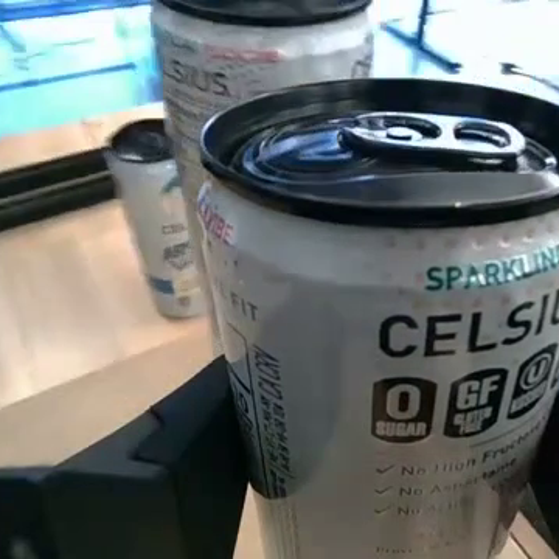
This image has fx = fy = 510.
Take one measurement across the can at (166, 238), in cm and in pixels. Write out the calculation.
True size ~ 15.8 cm
Endpoints: (128, 123), (192, 315)
Apparent size = sqrt((192 - 128)**2 + (315 - 123)**2) = 202 px
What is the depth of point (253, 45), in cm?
10.8
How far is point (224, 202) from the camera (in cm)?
6.1
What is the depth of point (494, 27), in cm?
342.8
